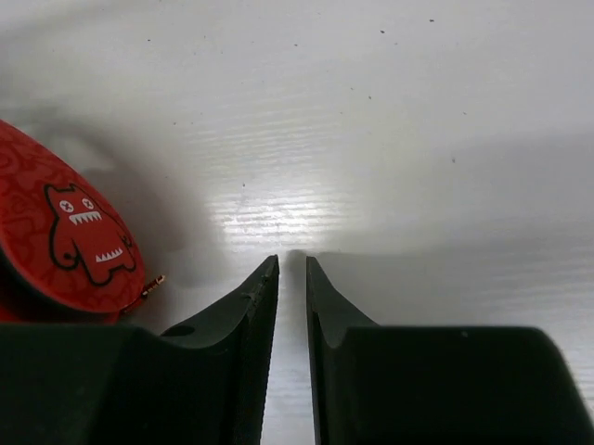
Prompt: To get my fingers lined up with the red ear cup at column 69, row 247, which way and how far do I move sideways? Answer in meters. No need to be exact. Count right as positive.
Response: -0.07

